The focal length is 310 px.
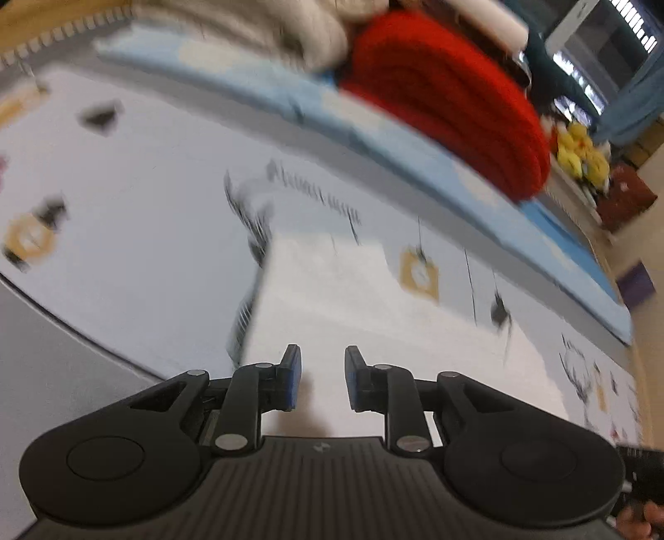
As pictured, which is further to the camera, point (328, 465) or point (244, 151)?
point (244, 151)

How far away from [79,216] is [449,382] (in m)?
0.296

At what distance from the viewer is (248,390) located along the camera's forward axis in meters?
0.085

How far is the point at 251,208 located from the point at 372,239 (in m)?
0.142

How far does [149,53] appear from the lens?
36.9cm

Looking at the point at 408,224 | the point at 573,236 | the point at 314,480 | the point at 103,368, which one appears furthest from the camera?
the point at 573,236

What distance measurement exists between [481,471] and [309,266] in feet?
0.834

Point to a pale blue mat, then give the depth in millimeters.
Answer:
(374,137), 475 millimeters

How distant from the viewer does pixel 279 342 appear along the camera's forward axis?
0.777 feet

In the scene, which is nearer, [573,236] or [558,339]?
[558,339]

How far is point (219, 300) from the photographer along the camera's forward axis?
0.234 m

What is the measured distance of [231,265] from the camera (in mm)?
255

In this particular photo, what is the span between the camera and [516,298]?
0.452 m

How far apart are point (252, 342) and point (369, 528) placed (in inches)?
7.84

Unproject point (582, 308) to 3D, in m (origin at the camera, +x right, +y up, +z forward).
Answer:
(0.709, -0.081, 0.623)

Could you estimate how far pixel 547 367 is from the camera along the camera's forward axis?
1.295 feet

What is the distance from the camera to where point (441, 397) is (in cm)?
8.6

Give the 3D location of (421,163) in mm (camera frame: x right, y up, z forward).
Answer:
(172, 203, 504)
